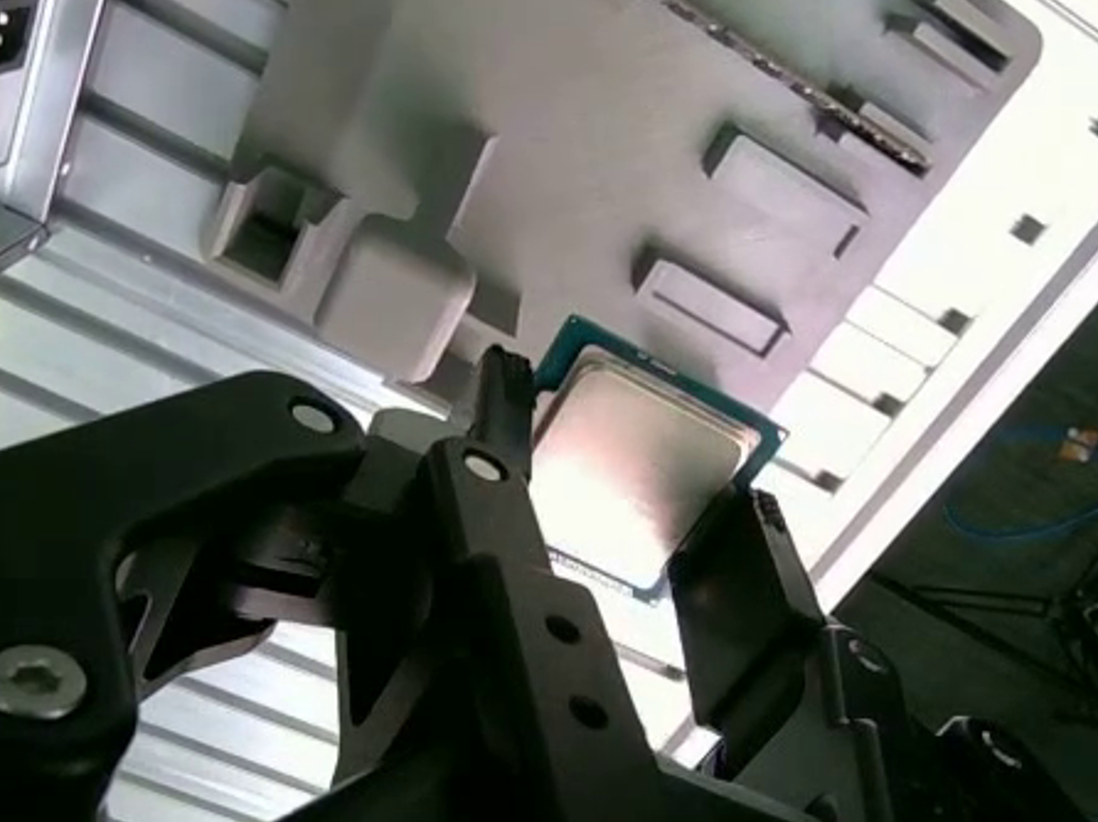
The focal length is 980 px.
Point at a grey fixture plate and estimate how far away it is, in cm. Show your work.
Position in the image: (606, 94)
Edge pixels: (271, 54), (932, 200)
Size in pixels = √((932 − 271)² + (200 − 54)²) = 677 px
Physical size ≈ 22.9 cm
Depth = focal length × physical size ÷ size in pixels = 980 × 22.9 ÷ 677 = 33.1 cm
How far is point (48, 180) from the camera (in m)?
0.336
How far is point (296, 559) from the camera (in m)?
0.107
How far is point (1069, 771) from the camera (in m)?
1.642
